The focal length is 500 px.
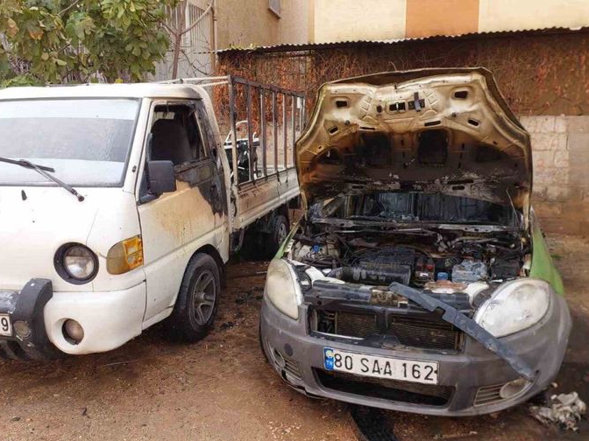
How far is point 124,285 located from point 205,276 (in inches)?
44.6

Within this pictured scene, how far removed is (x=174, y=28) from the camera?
29.3 feet

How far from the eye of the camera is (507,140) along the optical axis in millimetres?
3436

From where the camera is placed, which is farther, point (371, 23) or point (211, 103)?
point (371, 23)

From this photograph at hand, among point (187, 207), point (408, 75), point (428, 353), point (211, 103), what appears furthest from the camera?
point (211, 103)

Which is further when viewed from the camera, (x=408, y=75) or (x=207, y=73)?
(x=207, y=73)

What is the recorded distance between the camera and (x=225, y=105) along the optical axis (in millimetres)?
6567

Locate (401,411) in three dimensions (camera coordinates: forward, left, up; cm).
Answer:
(293, -62, -110)

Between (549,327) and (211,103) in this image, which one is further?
(211,103)

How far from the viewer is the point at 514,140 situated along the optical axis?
3.43 metres

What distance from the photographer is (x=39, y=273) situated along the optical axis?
2937 millimetres

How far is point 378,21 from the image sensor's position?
8991mm

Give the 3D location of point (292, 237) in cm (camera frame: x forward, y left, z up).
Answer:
(381, 2, -13)

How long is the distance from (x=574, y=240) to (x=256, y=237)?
4.85 metres

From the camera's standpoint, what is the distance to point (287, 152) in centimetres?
687

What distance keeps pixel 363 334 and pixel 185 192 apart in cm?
177

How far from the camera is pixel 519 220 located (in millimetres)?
3674

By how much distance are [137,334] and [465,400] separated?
201 cm

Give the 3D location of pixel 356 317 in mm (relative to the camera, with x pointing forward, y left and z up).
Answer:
(2943, -358, -563)

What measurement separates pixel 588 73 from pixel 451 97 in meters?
5.49

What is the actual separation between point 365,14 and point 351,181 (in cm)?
593

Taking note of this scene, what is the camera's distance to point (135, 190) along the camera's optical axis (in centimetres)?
325

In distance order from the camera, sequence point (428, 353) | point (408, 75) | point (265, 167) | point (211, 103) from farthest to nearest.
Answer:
point (265, 167) > point (211, 103) > point (408, 75) > point (428, 353)
